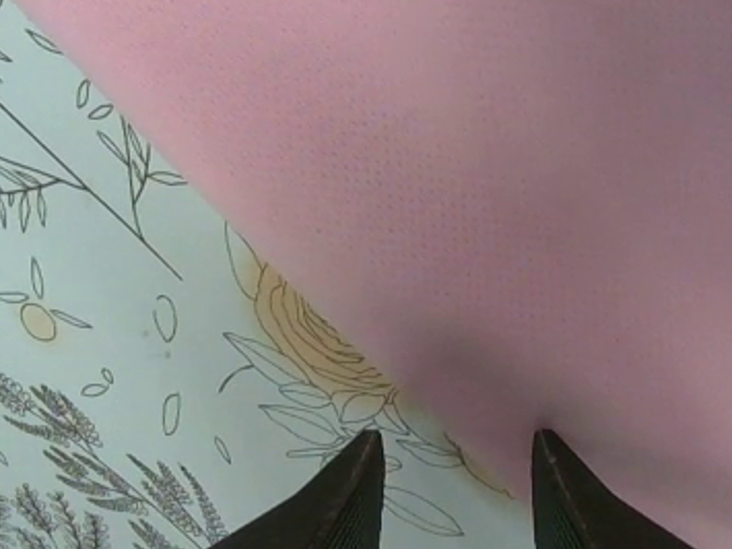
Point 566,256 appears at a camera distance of 0.130 metres.
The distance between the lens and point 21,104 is 0.161 metres.
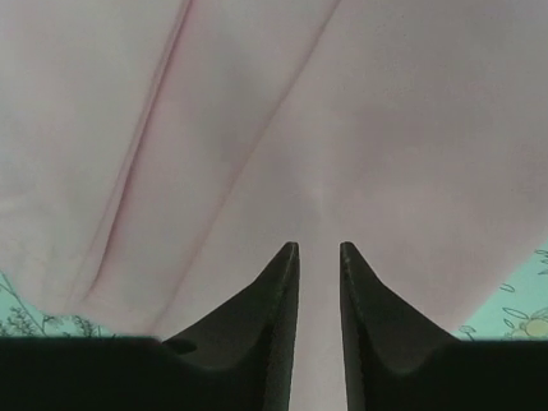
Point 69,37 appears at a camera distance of 0.168 metres.
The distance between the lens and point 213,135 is 0.174 metres.
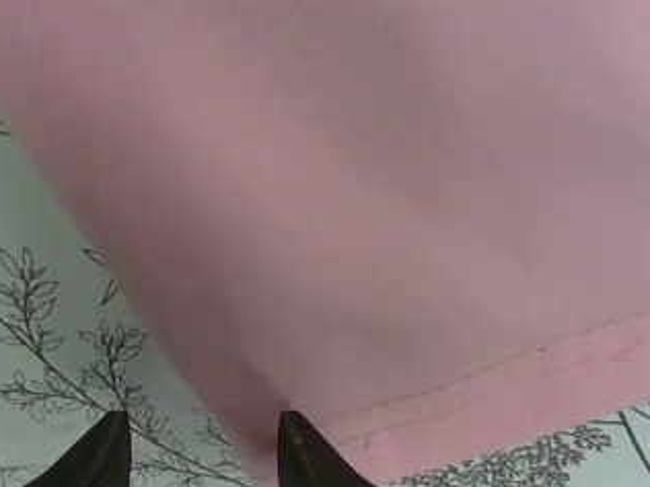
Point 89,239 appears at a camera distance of 0.129 metres.
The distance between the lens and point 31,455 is 0.157 metres.
